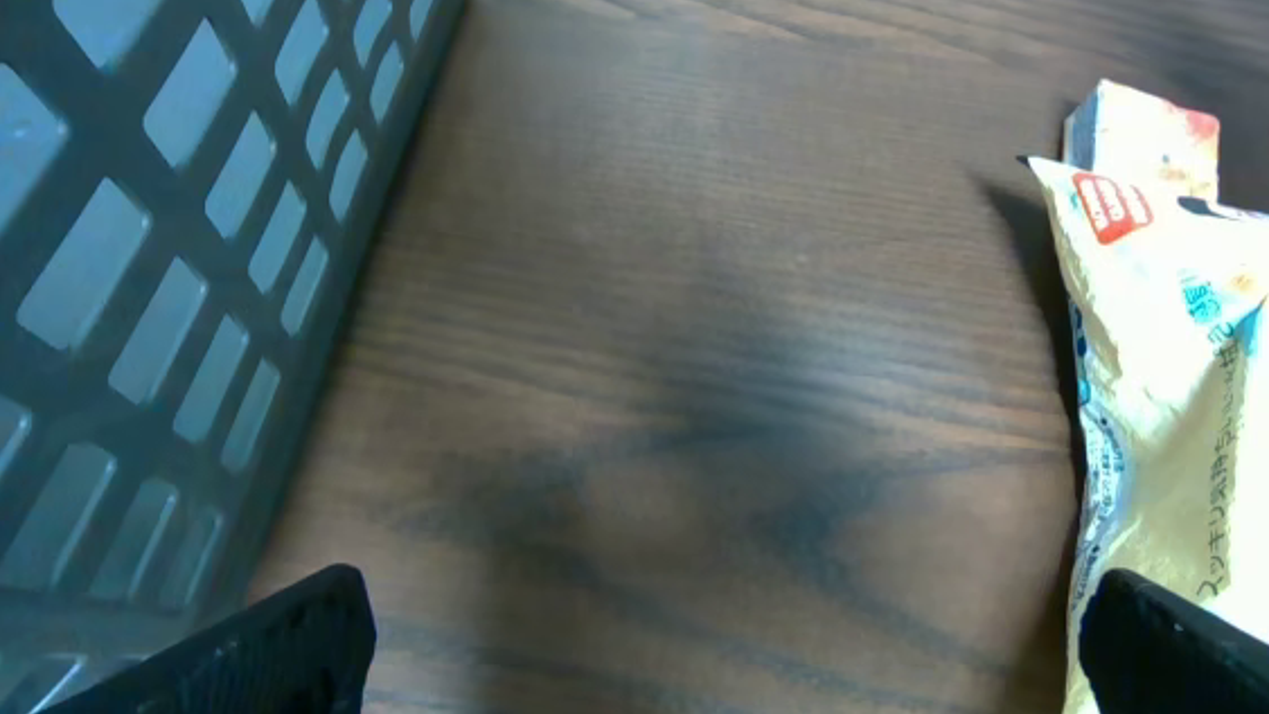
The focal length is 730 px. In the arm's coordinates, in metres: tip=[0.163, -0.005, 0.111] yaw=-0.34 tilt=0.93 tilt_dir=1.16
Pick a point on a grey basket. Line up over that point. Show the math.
Grey basket: pixel (217, 66)
Where the gripper would land: (670, 670)
Error right in the picture: about -0.100 m
Error up in the picture: about 0.103 m
Picture right, in the arm's axes = (cos(yaw), sin(yaw)) = (cos(-0.34), sin(-0.34)) = (0.943, -0.333)
Picture up, in the arm's axes = (-sin(yaw), cos(yaw)) = (0.333, 0.943)
Move = error right * picture right + error up * picture up = -0.100 * (0.943, -0.333) + 0.103 * (0.333, 0.943) = (-0.060, 0.130) m
Goal = tip + move = (0.163, -0.005) + (-0.060, 0.130) = (0.103, 0.125) m
Distance to move = sqrt((-0.060)^2 + 0.130^2) = 0.143 m
Lined up before the move (within 0.02 m)? 0.143 >= 0.02, so no
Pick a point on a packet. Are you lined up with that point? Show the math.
Packet: pixel (1229, 296)
Where the gripper would land: (670, 670)
Error right in the picture: about 0.159 m
Error up in the picture: about 0.101 m
Picture right, in the arm's axes = (cos(yaw), sin(yaw)) = (cos(-0.34), sin(-0.34)) = (0.943, -0.333)
Picture up, in the arm's axes = (-sin(yaw), cos(yaw)) = (0.333, 0.943)
Move = error right * picture right + error up * picture up = 0.159 * (0.943, -0.333) + 0.101 * (0.333, 0.943) = (0.184, 0.042) m
Goal = tip + move = (0.163, -0.005) + (0.184, 0.042) = (0.347, 0.037) m
Distance to move = sqrt(0.184^2 + 0.042^2) = 0.189 m
Lined up (within 0.02 m)? 0.189 >= 0.02, so no
